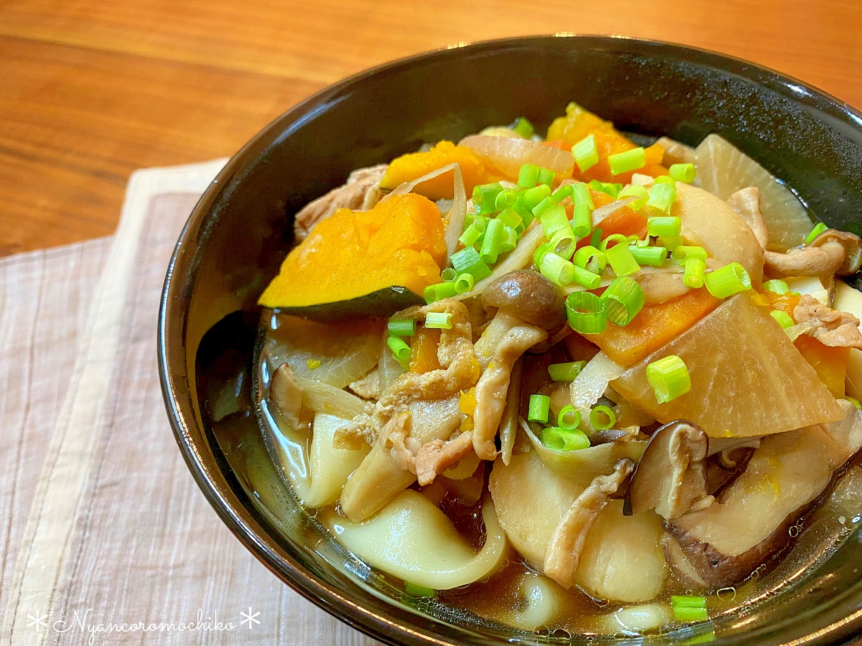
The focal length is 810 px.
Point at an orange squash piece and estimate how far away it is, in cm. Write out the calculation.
Position in the image: (363, 255)
Opposite edges: (257, 301), (442, 225)
Apparent span = sqrt((442 - 257)^2 + (301 - 225)^2) = 200 px
Actual span: about 4.5 cm
Depth = focal length * actual span / apparent span = 810 * 4.5 / 200 = 18.2 cm
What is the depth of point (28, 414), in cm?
22.6
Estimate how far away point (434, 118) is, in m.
0.239
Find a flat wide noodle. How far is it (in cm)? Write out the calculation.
Position in the image: (420, 542)
Opposite edges: (322, 520), (503, 556)
Apparent span = sqrt((503 - 322)^2 + (556 - 520)^2) = 185 px
Actual span: about 3.8 cm
Depth = focal length * actual span / apparent span = 810 * 3.8 / 185 = 16.6 cm
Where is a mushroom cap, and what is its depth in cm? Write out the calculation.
Position in the image: (526, 299)
Opposite edges: (488, 285), (564, 312)
Apparent span = sqrt((564 - 488)^2 + (312 - 285)^2) = 81 px
Actual span: about 1.6 cm
Depth = focal length * actual span / apparent span = 810 * 1.6 / 81 = 16.0 cm
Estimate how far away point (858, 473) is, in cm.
16.9
